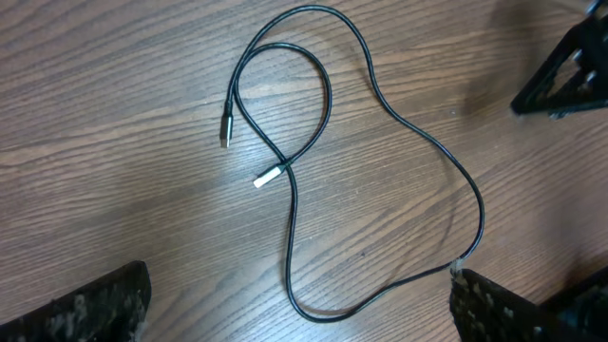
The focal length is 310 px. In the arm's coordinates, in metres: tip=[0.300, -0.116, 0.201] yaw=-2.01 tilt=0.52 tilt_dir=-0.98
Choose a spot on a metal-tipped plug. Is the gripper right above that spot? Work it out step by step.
Metal-tipped plug: pixel (271, 174)
Going straight down, the gripper lands at: (243, 202)
Gap right in the picture ≈ 0.026 m
Gap up in the picture ≈ 0.027 m
Picture right, in the arm's axes = (cos(yaw), sin(yaw)) = (cos(-2.01), sin(-2.01)) = (-0.425, -0.905)
Picture up, in the arm's axes = (-sin(yaw), cos(yaw)) = (0.905, -0.425)
Move = gap right × picture right + gap up × picture up = 0.026 × (-0.425, -0.905) + 0.027 × (0.905, -0.425) = (0.013, -0.035) m
Target = tip + move = (0.300, -0.116) + (0.013, -0.035) = (0.313, -0.151) m
Length of the move = √(0.013² + (-0.035)²) = 0.037 m
Lined up (within 0.02 m)? 0.037 ≥ 0.02, so no
